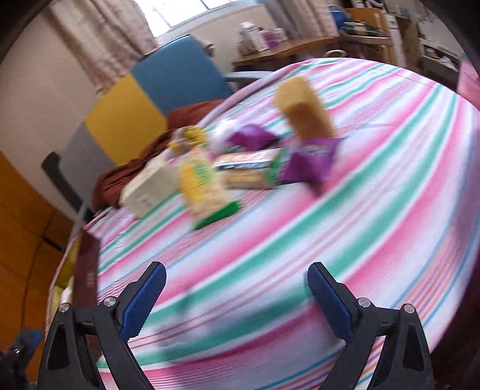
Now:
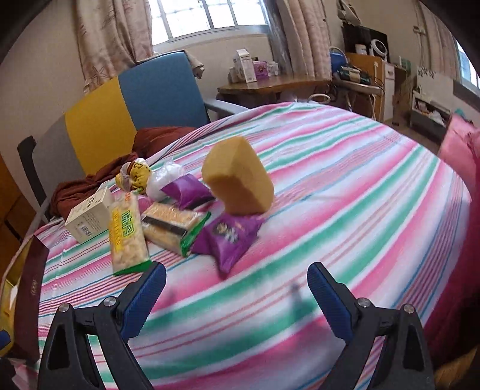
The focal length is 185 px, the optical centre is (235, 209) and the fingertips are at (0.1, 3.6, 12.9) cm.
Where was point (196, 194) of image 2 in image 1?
[263, 138]
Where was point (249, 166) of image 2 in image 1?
[314, 99]
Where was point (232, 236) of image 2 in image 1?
[325, 151]
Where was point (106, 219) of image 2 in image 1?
[169, 184]
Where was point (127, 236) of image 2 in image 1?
[204, 185]
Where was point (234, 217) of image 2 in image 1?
[315, 141]
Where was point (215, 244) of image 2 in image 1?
[308, 162]
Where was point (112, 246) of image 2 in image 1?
[187, 200]
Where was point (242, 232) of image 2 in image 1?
[327, 149]
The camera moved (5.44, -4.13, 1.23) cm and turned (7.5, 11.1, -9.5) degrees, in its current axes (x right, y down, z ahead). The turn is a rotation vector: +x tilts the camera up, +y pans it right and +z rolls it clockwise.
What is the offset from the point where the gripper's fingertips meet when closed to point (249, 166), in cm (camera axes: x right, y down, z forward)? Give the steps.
Match in image 1: (314, 99)
Lens distortion: too large to triangulate
Depth by eye ≈ 17.1 cm
Right of the camera = (x − centre x) × depth / focal length = (249 − 235) × 17.1 / 185 = 1.3 cm
Down from the camera = (y − centre y) × depth / focal length = (166 − 209) × 17.1 / 185 = -4.0 cm
Offset = (right, down, depth) − fingertips = (1.3, -4.0, 17.1) − (0.1, 3.6, 12.9) = (1.2, -7.6, 4.2) cm
Between the fingers? no
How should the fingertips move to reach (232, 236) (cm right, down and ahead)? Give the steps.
Match in image 1: (325, 151)
Lens distortion: too large to triangulate
Depth by eye ≈ 15.0 cm
Right of the camera = (x − centre x) × depth / focal length = (232 − 235) × 15.0 / 185 = -0.2 cm
Down from the camera = (y − centre y) × depth / focal length = (236 − 209) × 15.0 / 185 = 2.2 cm
Offset = (right, down, depth) − fingertips = (-0.2, 2.2, 15.0) − (0.1, 3.6, 12.9) = (-0.3, -1.4, 2.1) cm
Between the fingers? no
